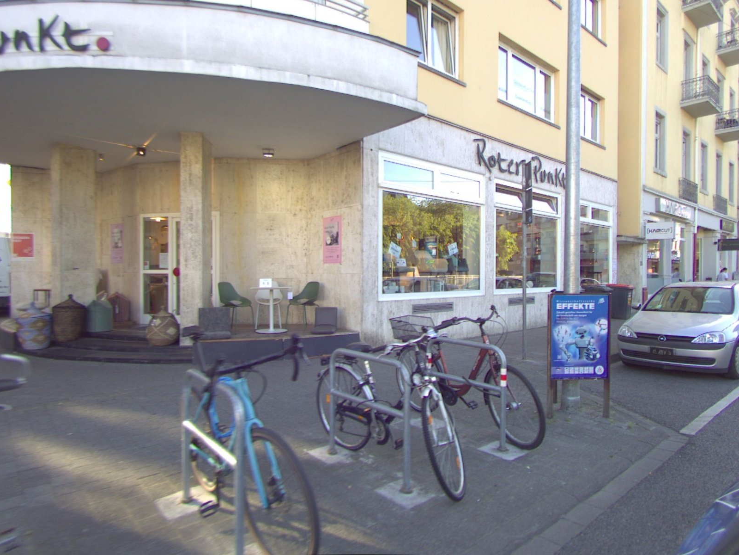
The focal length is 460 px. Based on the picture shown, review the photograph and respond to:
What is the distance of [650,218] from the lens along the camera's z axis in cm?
1713

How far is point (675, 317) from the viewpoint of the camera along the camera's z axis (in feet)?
24.0

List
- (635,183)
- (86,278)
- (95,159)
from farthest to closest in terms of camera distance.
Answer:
(635,183), (86,278), (95,159)

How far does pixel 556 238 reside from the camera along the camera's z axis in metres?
12.8

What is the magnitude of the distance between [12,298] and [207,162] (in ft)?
17.4

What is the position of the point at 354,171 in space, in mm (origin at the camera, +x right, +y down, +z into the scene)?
(-255, -1769, 7950)

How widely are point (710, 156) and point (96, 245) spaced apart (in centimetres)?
2678

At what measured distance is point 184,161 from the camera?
24.1 ft

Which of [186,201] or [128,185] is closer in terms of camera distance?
[186,201]

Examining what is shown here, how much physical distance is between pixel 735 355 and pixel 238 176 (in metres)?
8.73

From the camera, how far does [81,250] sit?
325 inches

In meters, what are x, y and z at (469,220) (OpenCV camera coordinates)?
(2.28, -1.26, 10.57)

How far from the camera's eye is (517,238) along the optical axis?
1777 centimetres

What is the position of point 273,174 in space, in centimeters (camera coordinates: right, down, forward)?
(-191, -196, 906)

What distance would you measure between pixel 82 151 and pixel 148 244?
2.21m

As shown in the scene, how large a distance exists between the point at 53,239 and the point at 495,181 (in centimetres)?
890

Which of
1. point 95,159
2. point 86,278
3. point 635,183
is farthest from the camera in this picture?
point 635,183

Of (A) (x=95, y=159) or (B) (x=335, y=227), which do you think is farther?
(A) (x=95, y=159)

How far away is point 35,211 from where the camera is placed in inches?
391

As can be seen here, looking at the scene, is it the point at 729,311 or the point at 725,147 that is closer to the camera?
the point at 729,311

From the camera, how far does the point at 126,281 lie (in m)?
9.68

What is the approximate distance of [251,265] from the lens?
29.7ft

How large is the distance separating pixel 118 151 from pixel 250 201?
261cm
